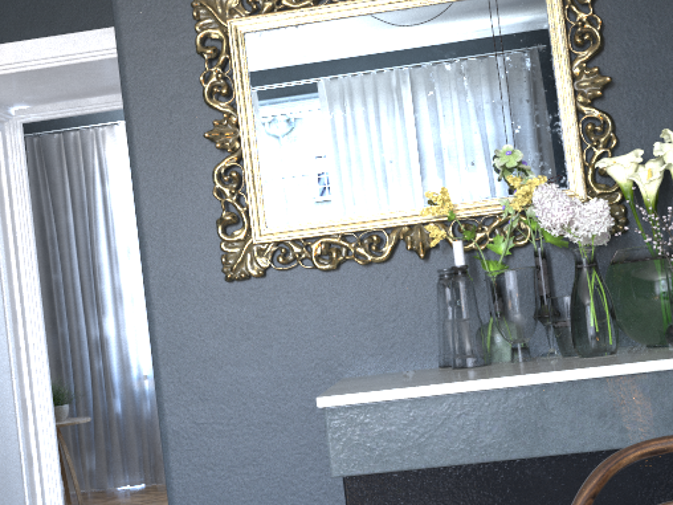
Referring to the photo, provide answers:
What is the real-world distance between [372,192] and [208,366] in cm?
63

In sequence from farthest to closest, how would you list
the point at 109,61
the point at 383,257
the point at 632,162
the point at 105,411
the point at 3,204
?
the point at 105,411 > the point at 3,204 > the point at 109,61 > the point at 383,257 > the point at 632,162

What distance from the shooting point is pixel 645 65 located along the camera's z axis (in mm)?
3023

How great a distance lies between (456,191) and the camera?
3037mm

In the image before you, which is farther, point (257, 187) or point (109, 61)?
point (109, 61)

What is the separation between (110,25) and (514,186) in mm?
1992

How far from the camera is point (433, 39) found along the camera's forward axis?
3058 millimetres

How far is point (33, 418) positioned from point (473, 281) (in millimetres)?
2823

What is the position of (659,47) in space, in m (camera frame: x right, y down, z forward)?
(0.82, -0.52, 3.02)

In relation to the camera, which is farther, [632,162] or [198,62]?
[198,62]

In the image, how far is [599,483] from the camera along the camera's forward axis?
5.30ft

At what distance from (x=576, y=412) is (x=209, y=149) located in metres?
1.25

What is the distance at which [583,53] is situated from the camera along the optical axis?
3.01 m

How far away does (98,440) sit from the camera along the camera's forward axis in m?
8.91

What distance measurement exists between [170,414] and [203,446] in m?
0.12

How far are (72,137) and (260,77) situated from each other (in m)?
6.26

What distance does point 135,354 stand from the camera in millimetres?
8929

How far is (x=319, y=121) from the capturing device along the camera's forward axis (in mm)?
3079

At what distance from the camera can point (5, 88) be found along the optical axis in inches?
192

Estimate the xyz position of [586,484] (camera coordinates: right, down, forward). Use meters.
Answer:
(0.34, 0.32, 1.62)

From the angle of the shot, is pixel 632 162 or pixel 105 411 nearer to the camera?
pixel 632 162

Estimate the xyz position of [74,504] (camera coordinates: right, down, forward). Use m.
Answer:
(-1.87, 1.80, 8.31)

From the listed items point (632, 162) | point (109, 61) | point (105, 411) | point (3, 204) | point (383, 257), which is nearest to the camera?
point (632, 162)
